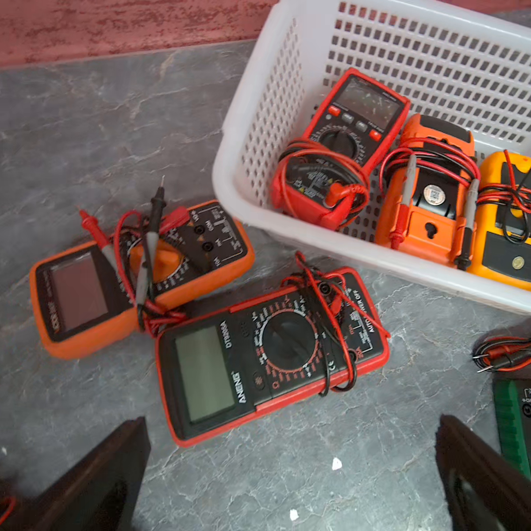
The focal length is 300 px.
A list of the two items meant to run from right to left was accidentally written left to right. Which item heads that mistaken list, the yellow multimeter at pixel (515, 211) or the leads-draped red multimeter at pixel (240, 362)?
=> The leads-draped red multimeter.
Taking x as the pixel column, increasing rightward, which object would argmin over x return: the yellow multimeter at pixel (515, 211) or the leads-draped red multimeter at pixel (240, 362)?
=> The leads-draped red multimeter.
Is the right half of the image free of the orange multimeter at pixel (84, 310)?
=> Yes.
